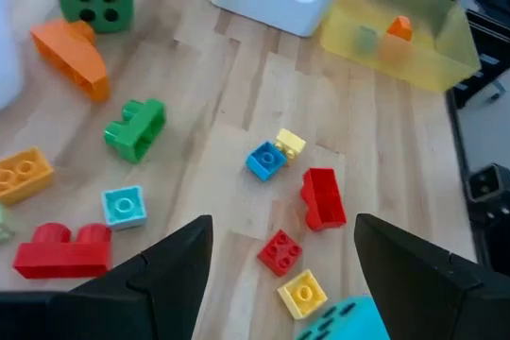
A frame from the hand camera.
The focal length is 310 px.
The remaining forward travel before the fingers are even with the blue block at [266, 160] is 23.5 cm.
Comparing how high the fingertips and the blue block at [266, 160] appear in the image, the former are lower.
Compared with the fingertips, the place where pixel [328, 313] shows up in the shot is lower.
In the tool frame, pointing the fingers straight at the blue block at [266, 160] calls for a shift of 0.3 cm left and 5.0 cm down.
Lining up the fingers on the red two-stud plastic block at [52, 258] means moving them 16.7 cm left and 8.4 cm down.
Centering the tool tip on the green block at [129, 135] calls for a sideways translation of 13.6 cm left.
